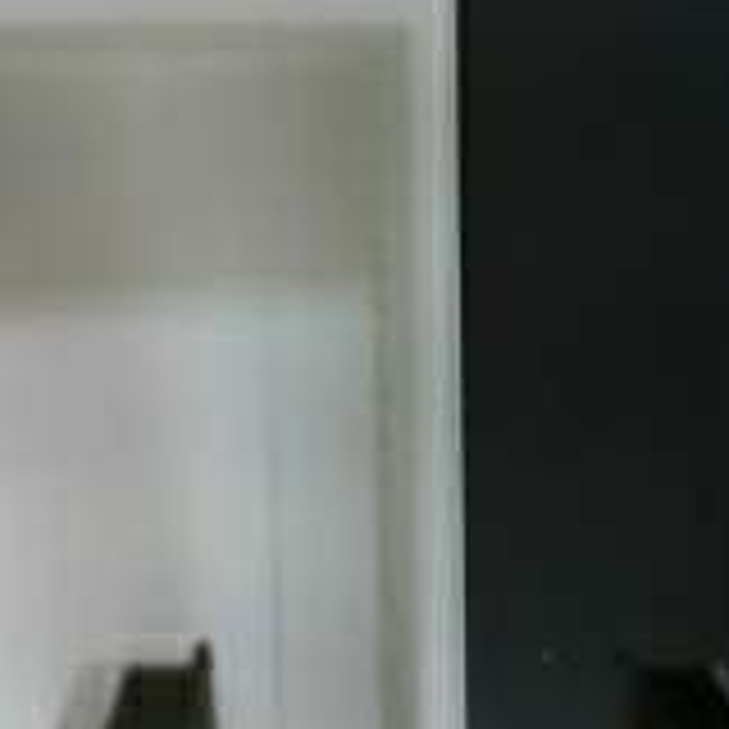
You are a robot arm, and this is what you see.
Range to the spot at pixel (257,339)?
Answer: 180 mm
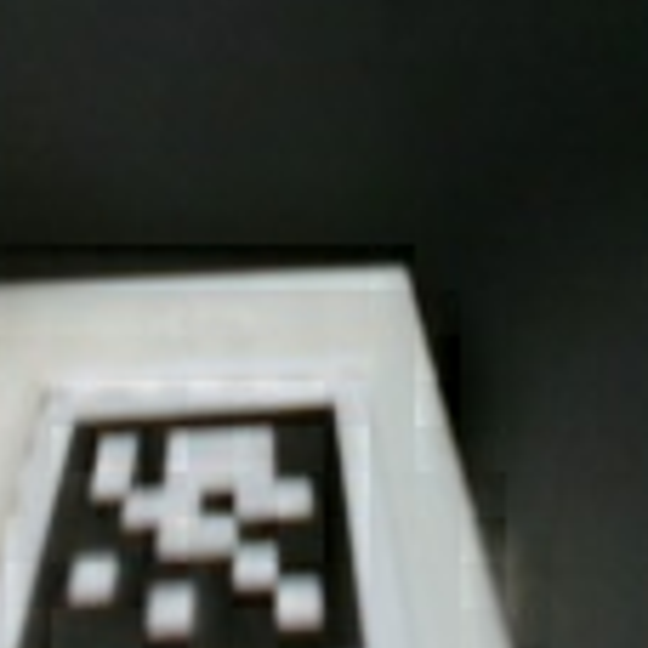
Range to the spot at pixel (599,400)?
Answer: 96 mm
